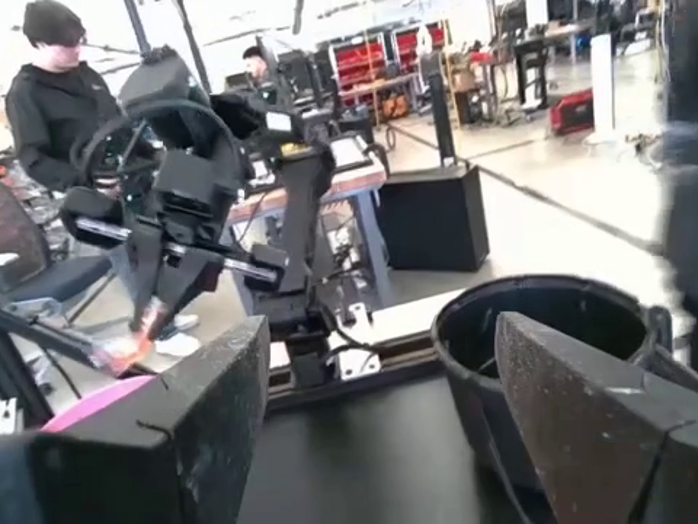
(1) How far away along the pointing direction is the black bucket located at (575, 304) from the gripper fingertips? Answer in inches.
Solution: 12.4
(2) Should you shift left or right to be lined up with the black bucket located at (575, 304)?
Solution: right
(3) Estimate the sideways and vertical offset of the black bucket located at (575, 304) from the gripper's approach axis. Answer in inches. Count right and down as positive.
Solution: (8.7, 5.8)
